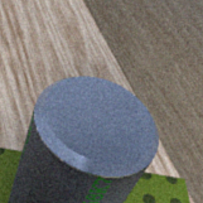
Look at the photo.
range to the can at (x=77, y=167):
154 millimeters.
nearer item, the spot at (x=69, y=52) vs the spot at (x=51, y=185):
The spot at (x=51, y=185).
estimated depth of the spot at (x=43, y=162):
164 millimeters.
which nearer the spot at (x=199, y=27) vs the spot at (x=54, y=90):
The spot at (x=54, y=90).
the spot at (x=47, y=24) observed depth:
439 millimeters.
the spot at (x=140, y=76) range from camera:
1609 millimeters.
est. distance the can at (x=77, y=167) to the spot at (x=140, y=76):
1475 millimeters.
